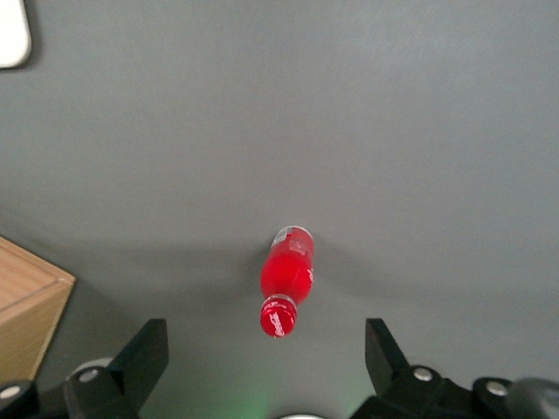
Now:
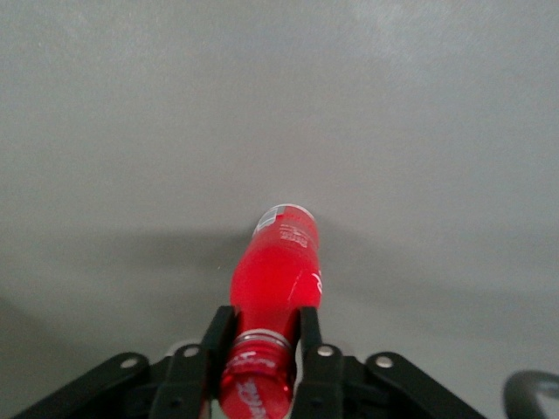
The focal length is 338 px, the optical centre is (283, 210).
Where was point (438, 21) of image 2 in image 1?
[389, 112]
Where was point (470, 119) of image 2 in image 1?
[413, 173]
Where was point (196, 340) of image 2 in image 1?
[228, 319]
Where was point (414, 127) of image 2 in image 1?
[376, 178]
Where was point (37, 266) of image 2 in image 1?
[121, 267]
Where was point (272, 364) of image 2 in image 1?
[286, 307]
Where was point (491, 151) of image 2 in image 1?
[427, 193]
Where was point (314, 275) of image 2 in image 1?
[307, 270]
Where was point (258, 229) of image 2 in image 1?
[274, 243]
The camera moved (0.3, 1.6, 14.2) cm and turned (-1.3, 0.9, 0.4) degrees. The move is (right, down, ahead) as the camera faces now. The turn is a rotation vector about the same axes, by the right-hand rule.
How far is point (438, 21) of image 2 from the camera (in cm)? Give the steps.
In image 1: (389, 112)
Lens distortion: small
Without the rotation = (389, 112) rotated by (1.3, -0.9, -0.4) degrees = (383, 103)
Disparity in y = 103 - 21 = 82 px
Pixels from centre = 103 - 210 = -107 px
Depth = (focal length * move down - pixels from centre * move ahead) / disparity = (338 * 1.6 - (-107) * 14.2) / 82 = (540.8 - (-1519.4)) / 82 = 2060.2 / 82 = 25.1 cm
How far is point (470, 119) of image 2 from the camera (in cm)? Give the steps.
In image 1: (413, 173)
Lens distortion: small
Without the rotation = (413, 173) rotated by (1.3, -0.9, -0.4) degrees = (407, 165)
Disparity in x = 407 - 470 = -63 px
Pixels from centre = 407 - 283 = 124 px
Depth = (focal length * move right - pixels from centre * move ahead) / disparity = (338 * 0.3 - 124 * 14.2) / (-63) = (101.4 - 1760.8) / (-63) = -1659.4 / (-63) = 26.3 cm
